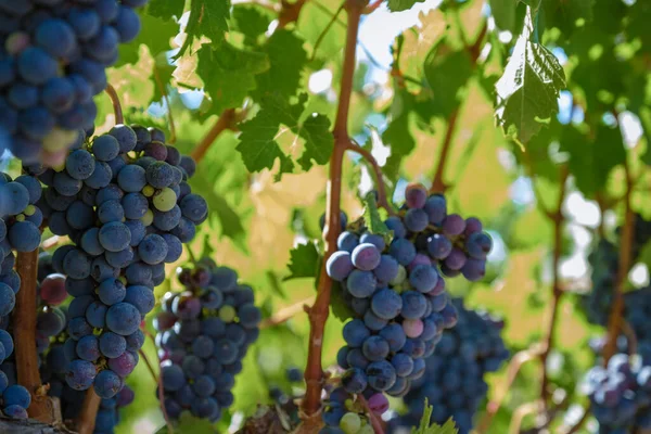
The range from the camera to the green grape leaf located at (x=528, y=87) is 83 cm.
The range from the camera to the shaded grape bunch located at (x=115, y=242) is 73 cm.
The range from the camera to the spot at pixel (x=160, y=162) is 75 cm.
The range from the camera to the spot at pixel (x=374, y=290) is 84 cm.
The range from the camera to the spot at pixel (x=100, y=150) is 74 cm.
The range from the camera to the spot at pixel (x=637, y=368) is 112 cm.
